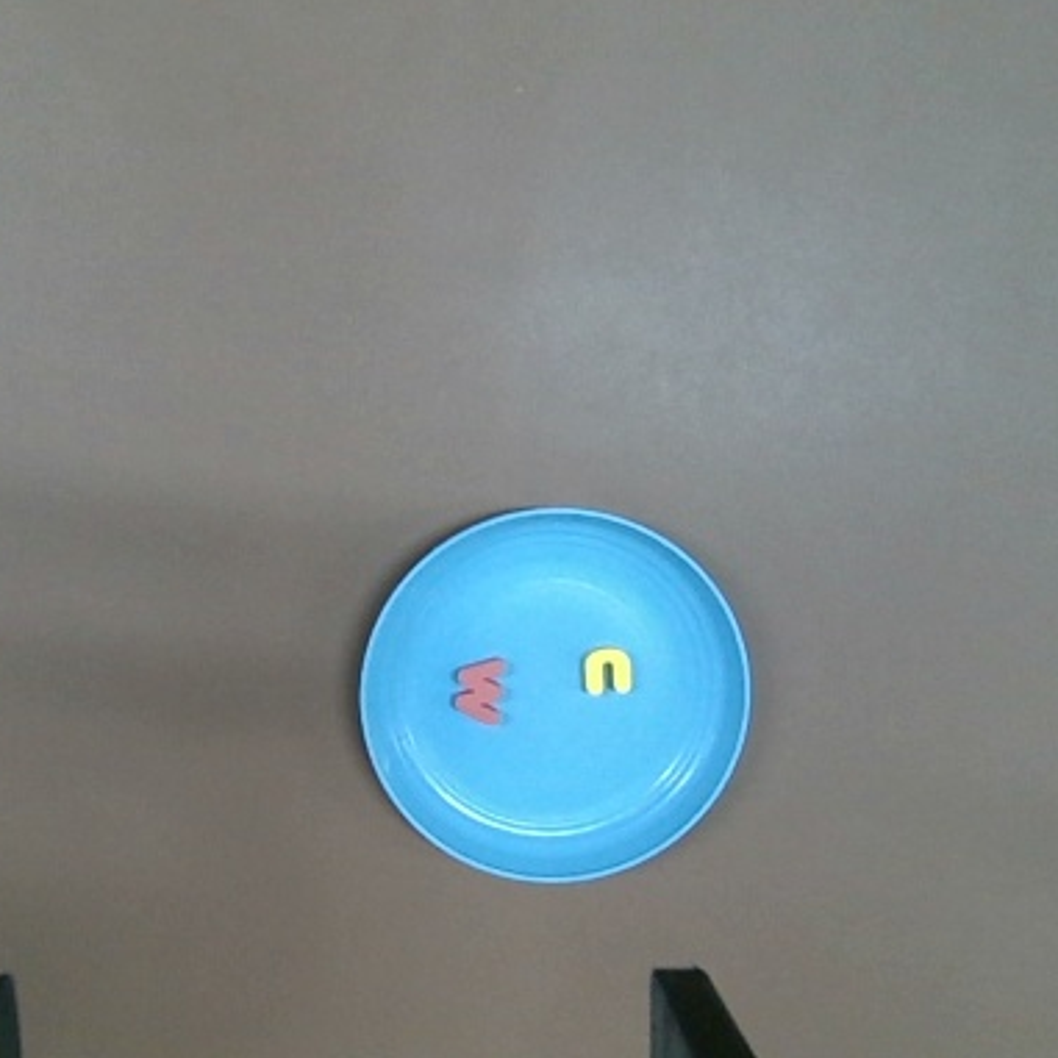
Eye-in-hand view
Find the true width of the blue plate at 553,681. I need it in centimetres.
19.6 centimetres
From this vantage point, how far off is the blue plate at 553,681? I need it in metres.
0.563 metres
